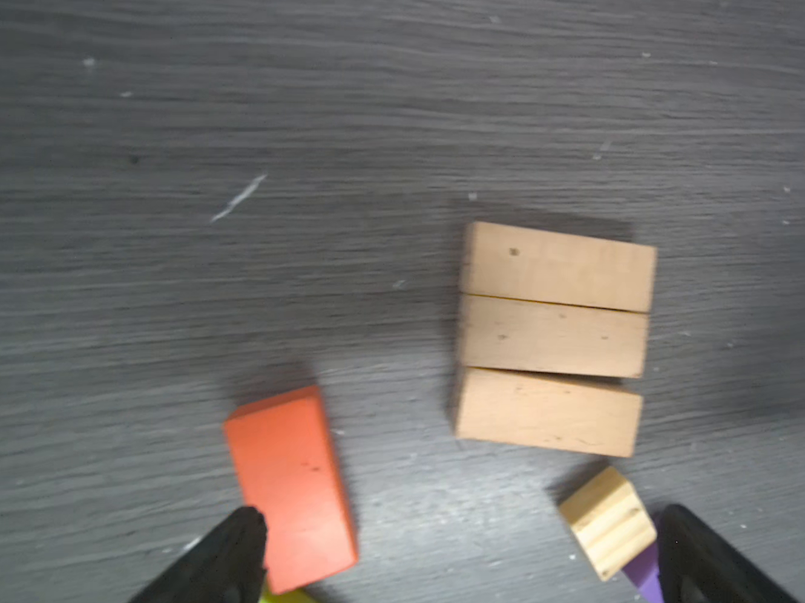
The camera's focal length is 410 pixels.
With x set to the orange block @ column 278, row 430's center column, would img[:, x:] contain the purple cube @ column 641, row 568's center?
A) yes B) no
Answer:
A
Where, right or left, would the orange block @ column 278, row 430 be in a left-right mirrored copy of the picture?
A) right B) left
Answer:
A
